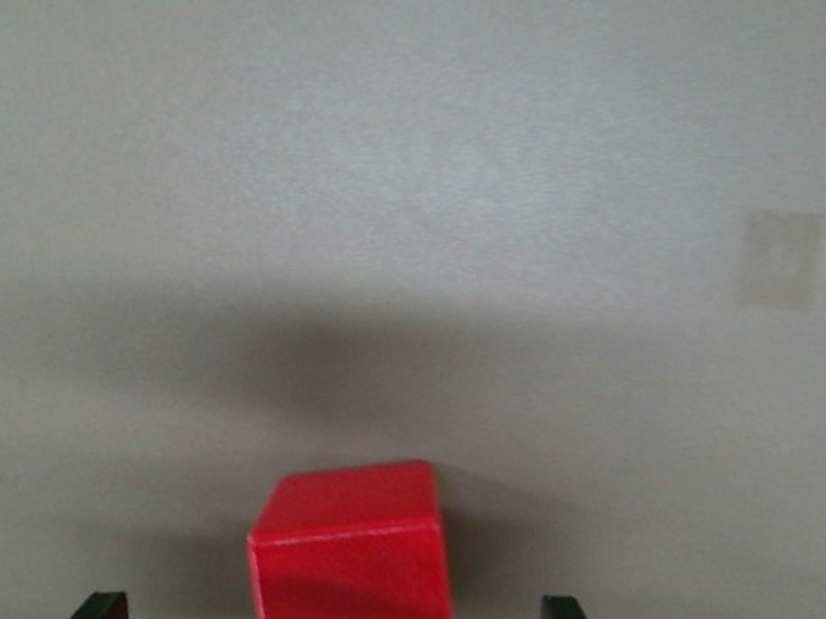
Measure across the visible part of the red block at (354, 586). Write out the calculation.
Actual size ~ 4.7 cm
Edge pixels: (255, 597), (445, 576)
Size in pixels = sqrt((445 - 255)**2 + (597 - 576)**2) = 191 px
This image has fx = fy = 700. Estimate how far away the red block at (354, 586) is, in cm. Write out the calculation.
Depth = focal length * actual size / size in pixels = 700 * 4.7 / 191 = 17.2 cm
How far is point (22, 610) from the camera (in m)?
0.23
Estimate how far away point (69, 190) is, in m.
0.20
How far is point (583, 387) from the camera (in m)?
0.21
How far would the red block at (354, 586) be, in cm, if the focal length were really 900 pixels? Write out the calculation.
Depth = focal length * actual size / size in pixels = 900 * 4.7 / 191 = 22.1 cm
